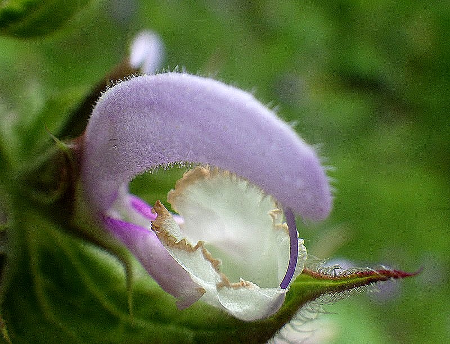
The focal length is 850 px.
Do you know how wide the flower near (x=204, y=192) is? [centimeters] 2 cm.
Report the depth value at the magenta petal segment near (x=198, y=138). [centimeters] 6 cm.
